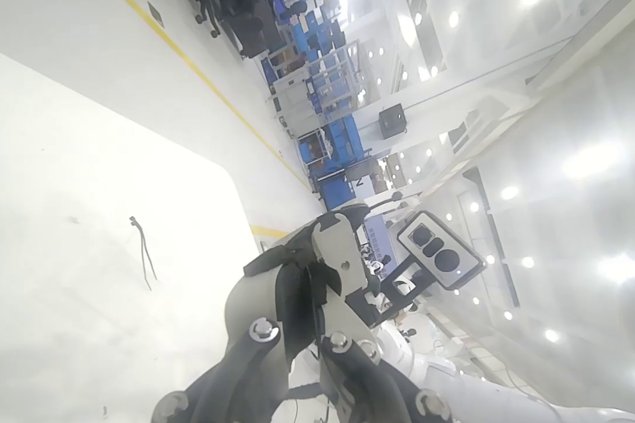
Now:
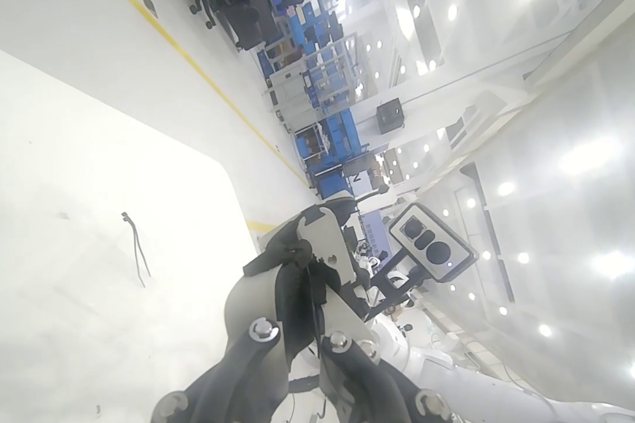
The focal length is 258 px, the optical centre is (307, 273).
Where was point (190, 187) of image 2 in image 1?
[196, 192]
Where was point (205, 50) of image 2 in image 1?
[210, 58]
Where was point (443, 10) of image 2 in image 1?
[444, 17]
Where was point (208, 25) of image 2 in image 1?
[213, 34]
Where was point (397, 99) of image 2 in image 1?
[399, 105]
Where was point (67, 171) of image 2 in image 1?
[77, 177]
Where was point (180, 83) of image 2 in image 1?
[186, 90]
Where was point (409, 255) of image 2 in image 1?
[417, 262]
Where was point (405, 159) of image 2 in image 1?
[408, 164]
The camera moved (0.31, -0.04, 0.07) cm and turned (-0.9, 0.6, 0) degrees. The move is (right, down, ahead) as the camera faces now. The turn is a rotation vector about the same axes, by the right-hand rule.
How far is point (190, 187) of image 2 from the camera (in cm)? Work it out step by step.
Match in image 1: (196, 192)
Lens distortion: small
With the camera's turn undone = (196, 192) rotated by (0.9, -0.6, 0) degrees = (192, 187)
Parallax in x = 192 − 190 = 2 px, too small to triangulate
Depth ≈ 53.8 cm
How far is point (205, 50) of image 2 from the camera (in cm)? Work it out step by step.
Match in image 1: (210, 58)
Lens distortion: small
With the camera's turn undone = (210, 58) rotated by (0.9, -0.6, 0) degrees = (206, 50)
Parallax in x = 206 − 205 = 1 px, too small to triangulate
Depth ≈ 259.5 cm
